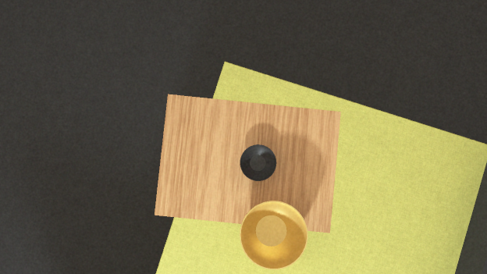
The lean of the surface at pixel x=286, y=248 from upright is 44 deg.
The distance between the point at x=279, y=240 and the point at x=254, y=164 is 20 centimetres.
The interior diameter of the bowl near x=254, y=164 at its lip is 9 centimetres.
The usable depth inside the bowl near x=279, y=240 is 7 centimetres.
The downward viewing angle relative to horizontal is 85 deg.
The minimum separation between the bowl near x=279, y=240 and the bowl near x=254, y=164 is 6 centimetres.
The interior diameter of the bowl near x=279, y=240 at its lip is 15 centimetres.
